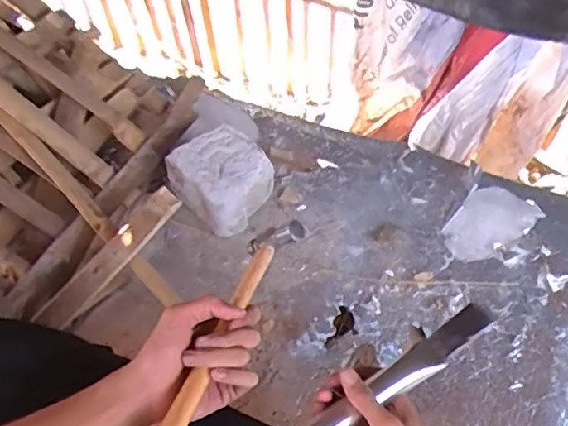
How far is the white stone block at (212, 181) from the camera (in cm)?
83.9
